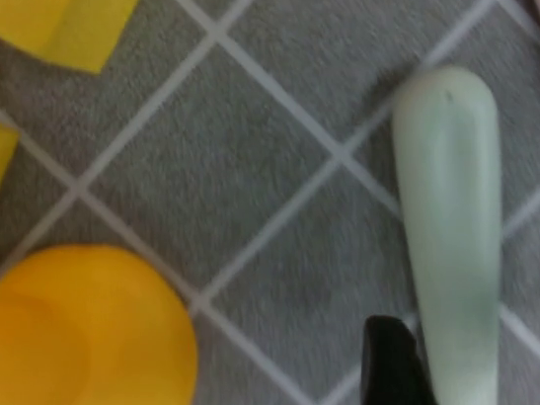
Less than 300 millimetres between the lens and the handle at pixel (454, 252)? Yes.
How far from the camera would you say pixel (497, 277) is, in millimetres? 139 millimetres.
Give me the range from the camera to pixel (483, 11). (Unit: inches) 5.6 inches.
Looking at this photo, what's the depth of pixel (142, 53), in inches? 5.7 inches.
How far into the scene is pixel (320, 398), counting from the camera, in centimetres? 15.5 centimetres.
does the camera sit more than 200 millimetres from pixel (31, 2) No.
